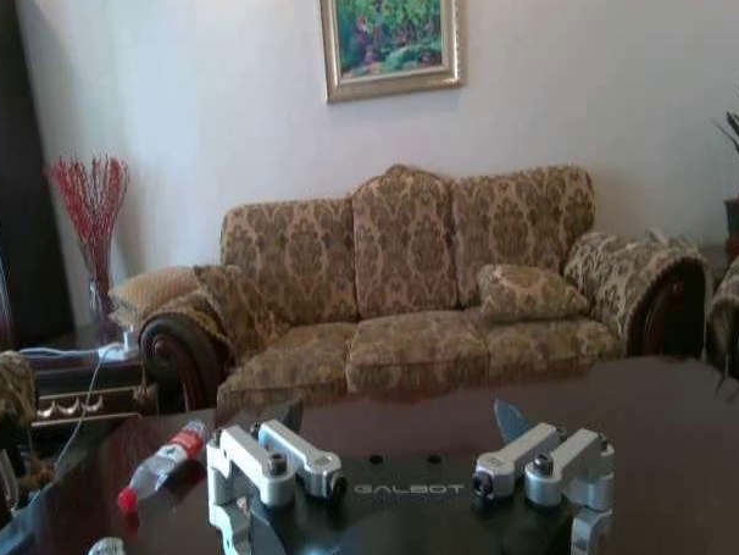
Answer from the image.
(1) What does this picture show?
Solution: A living room with a patterned sofa against a pale wall, a framed painting above it, and a dark table in front with a plastic bottle and a robot gripper in view.
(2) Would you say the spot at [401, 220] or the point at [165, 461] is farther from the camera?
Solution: The spot at [401, 220]
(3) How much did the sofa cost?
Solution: Can't tell from the photo.
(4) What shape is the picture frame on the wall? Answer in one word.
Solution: Rectangular
